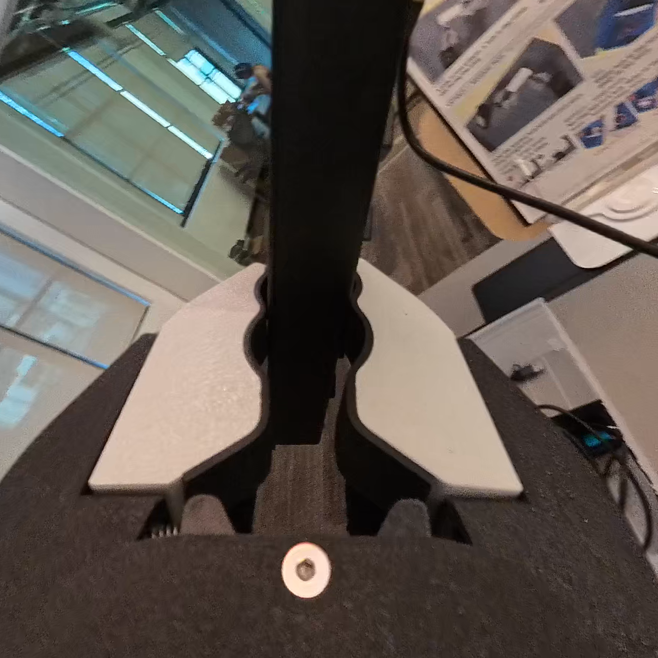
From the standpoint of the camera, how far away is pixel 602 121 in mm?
467

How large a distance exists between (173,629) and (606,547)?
5.8cm

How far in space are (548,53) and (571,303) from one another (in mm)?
345

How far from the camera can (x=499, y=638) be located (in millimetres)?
49

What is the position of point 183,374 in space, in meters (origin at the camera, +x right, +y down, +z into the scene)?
(-0.031, 0.009, 0.083)

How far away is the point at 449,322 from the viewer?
773 millimetres

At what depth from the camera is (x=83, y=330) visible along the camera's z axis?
2848 mm

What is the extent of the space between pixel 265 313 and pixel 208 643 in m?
0.069

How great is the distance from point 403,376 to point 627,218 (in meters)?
0.691

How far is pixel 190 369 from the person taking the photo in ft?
0.275

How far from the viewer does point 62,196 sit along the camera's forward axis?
277.1cm

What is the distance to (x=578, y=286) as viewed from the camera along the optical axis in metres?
0.617

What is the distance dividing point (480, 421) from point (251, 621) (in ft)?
0.163

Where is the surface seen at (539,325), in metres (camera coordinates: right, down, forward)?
(0.291, -0.011, 0.568)

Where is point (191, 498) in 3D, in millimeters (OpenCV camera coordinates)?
(-21, 25, 63)

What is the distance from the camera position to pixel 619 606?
55 mm

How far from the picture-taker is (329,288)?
9.7 centimetres
